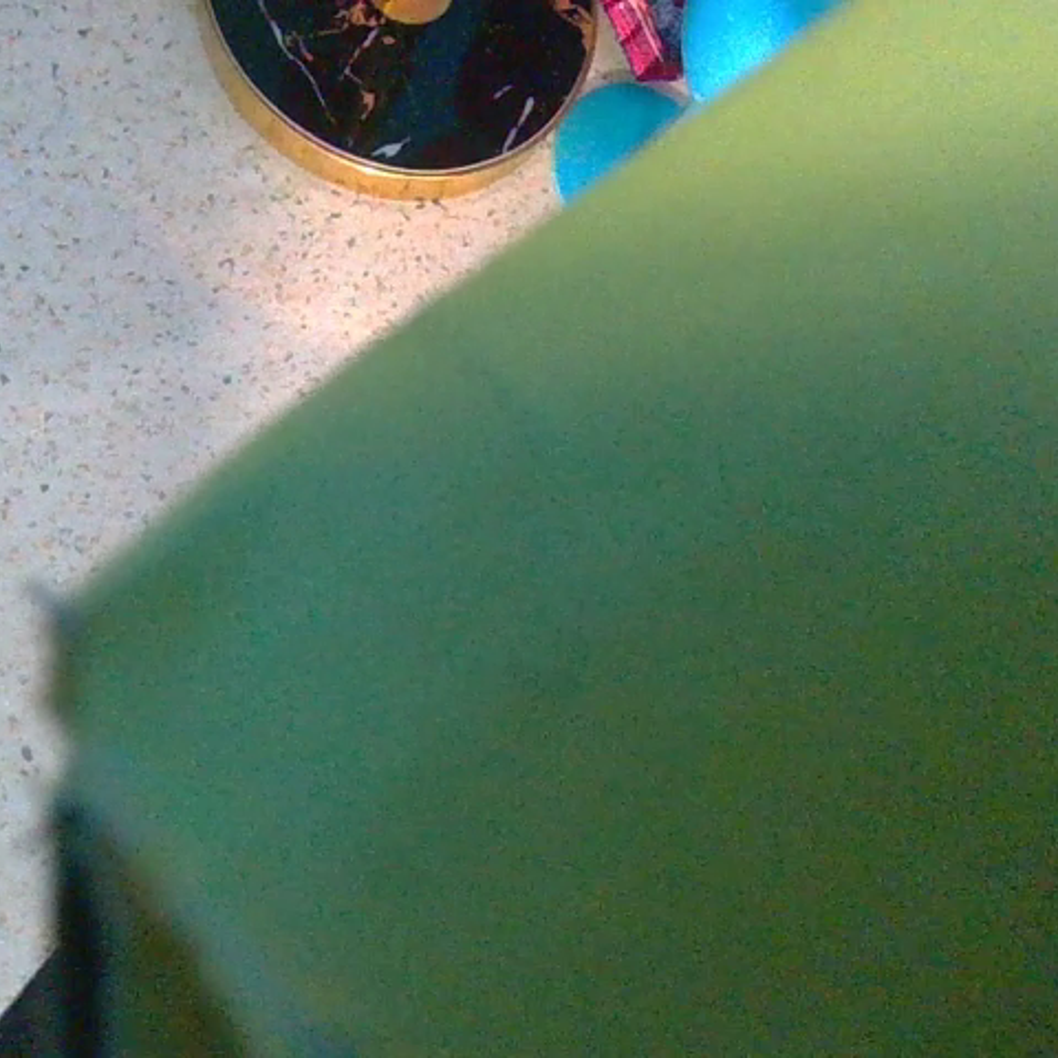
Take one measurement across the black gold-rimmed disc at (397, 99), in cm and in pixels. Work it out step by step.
True size ≈ 12.9 cm
Opposite edges: (232, 99), (571, 99)
Apparent size = 571 - 232 = 339 px
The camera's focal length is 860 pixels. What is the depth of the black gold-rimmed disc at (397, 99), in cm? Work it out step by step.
Distance = focal length * true size / apparent size = 860 * 12.9 / 339 = 32.7 cm
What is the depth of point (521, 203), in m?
0.35
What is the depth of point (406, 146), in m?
0.31
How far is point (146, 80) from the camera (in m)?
0.31
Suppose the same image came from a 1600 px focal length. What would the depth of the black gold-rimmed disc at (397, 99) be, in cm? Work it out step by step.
Distance = focal length * true size / apparent size = 1600 * 12.9 / 339 = 60.9 cm
